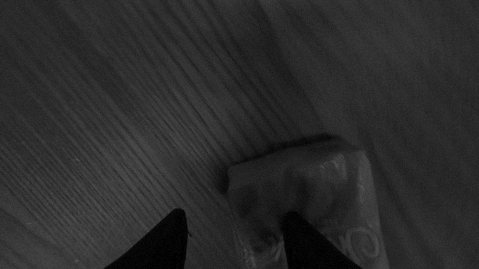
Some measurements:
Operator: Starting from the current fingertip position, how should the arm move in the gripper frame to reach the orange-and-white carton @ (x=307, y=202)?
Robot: In the tool frame, the orange-and-white carton @ (x=307, y=202) is offset from the fingertips by 2.6cm to the right, 1.0cm up and 0.0cm forward.
